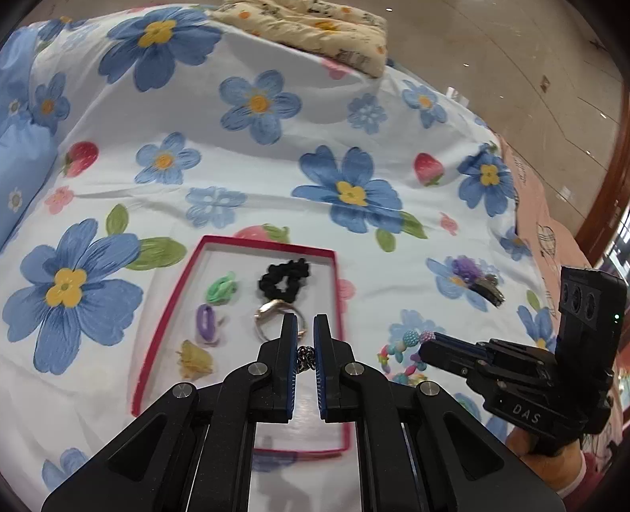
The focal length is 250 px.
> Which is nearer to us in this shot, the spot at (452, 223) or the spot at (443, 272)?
The spot at (443, 272)
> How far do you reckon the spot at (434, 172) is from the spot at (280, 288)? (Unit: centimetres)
~59.8 cm
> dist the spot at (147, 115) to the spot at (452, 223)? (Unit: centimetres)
~82.9 cm
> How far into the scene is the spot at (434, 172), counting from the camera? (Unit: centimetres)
~64.9 cm
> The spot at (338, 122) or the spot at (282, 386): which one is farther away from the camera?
The spot at (338, 122)
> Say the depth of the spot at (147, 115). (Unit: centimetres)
~36.3 cm
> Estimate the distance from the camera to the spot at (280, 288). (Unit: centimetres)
~32.7 cm
